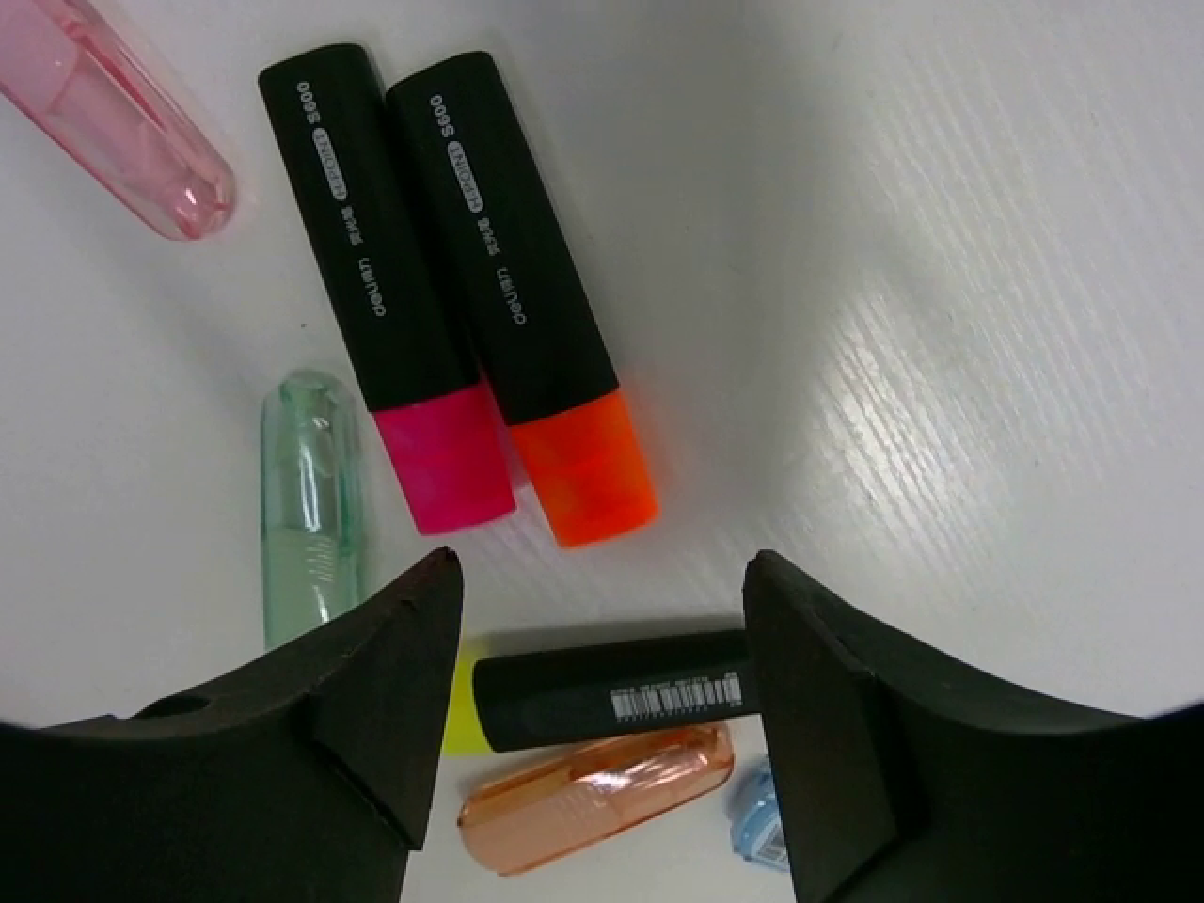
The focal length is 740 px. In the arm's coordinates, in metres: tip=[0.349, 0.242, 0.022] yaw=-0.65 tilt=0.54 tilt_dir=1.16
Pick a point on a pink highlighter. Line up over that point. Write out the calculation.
Pink highlighter: pixel (72, 76)
Spot straight below the gripper: (614, 525)
Gap right in the picture ≈ -0.113 m
Gap up in the picture ≈ 0.095 m
Picture right, in the arm's axes = (cos(yaw), sin(yaw)) = (cos(-0.65), sin(-0.65)) = (0.796, -0.605)
Picture up, in the arm's axes = (-sin(yaw), cos(yaw)) = (0.605, 0.796)
Move = gap right * picture right + gap up * picture up = -0.113 * (0.796, -0.605) + 0.095 * (0.605, 0.796) = (-0.032, 0.144) m
Target = tip + move = (0.349, 0.242) + (-0.032, 0.144) = (0.317, 0.386) m
Distance to move = sqrt((-0.032)^2 + 0.144^2) = 0.148 m
Lined up already (within 0.02 m)? 0.148 >= 0.02, so no
